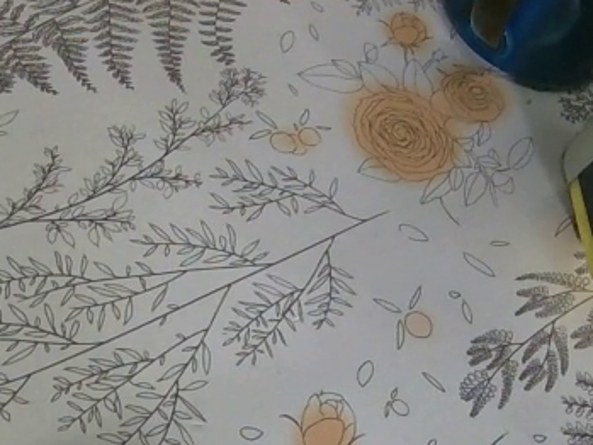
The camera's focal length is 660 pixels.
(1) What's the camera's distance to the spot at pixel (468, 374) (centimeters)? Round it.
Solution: The depth is 21 centimeters.
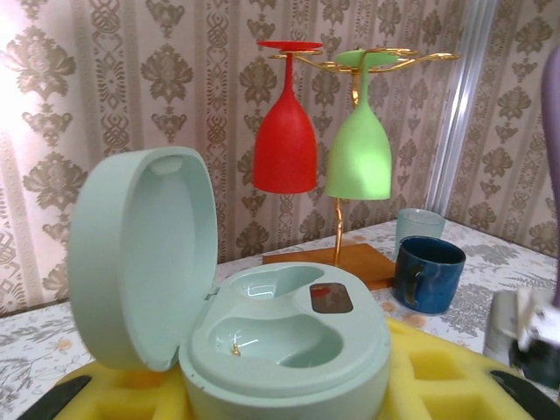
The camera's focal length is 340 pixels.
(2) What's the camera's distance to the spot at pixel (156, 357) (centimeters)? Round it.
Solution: The depth is 6 centimeters.
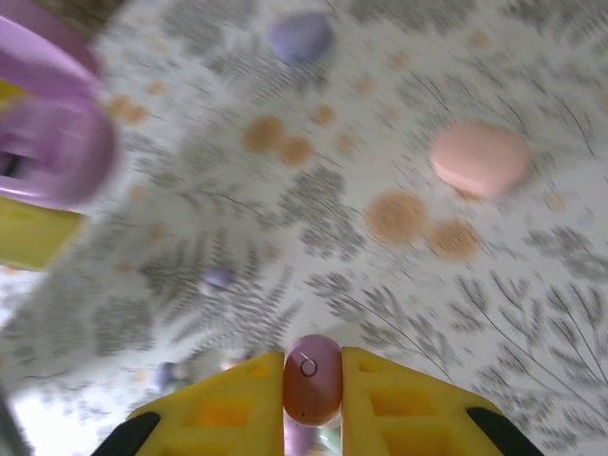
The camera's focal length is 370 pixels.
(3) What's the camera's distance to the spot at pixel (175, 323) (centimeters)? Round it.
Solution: The depth is 29 centimeters.
